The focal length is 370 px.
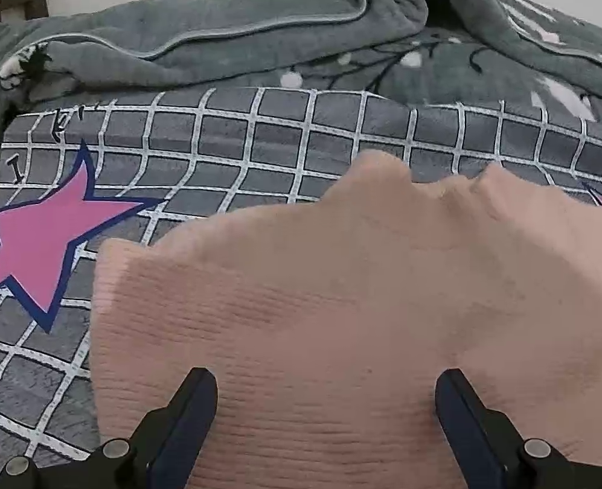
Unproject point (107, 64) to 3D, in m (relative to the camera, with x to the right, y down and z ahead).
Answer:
(-0.188, -0.176, 0.293)

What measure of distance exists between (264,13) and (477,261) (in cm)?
30.6

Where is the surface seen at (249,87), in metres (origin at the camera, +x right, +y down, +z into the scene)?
(-0.045, -0.133, 0.294)

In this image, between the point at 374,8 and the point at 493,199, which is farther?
the point at 374,8

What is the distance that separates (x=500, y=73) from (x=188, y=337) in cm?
33.3

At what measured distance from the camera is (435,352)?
133 mm

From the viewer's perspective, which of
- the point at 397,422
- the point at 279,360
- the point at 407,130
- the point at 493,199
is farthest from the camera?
the point at 407,130

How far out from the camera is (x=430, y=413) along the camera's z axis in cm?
10.9

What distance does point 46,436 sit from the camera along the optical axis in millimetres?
110

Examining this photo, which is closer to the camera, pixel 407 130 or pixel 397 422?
pixel 397 422

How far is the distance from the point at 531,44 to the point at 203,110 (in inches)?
12.86

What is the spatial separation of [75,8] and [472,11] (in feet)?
2.959

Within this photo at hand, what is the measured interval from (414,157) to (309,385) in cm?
22.1

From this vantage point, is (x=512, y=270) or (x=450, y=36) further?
(x=450, y=36)

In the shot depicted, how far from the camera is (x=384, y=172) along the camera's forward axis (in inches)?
8.94

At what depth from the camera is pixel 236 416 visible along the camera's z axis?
0.110 meters

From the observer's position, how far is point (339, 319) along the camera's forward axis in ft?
0.492

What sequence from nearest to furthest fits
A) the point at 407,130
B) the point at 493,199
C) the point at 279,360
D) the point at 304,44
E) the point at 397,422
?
the point at 397,422 → the point at 279,360 → the point at 493,199 → the point at 407,130 → the point at 304,44

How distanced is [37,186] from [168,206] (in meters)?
0.157

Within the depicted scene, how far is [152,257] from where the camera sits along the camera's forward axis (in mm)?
157

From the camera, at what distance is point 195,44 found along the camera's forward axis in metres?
0.306

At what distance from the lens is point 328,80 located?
1.013 ft

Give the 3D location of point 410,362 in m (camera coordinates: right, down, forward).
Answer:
(0.041, 0.044, 0.130)
